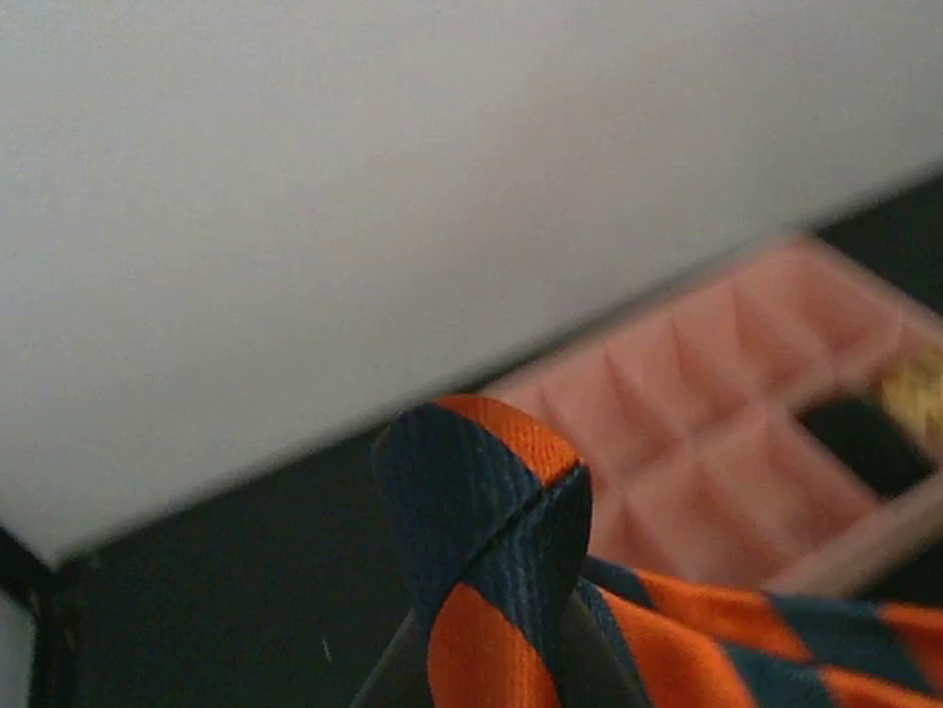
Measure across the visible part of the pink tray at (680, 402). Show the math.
Real span ≈ 24.7 cm
Edge pixels: (708, 281), (860, 584)
Span in the image = √((860 - 708)² + (584 - 281)²) = 339 px
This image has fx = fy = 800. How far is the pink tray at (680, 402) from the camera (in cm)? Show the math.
Distance = focal length · real span / span in the image = 800 · 24.7 / 339 = 58.3 cm
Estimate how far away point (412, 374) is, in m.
0.739
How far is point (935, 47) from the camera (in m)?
0.717
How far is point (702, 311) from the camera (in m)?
0.632
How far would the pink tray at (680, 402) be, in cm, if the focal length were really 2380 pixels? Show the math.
Distance = focal length · real span / span in the image = 2380 · 24.7 / 339 = 173.4 cm
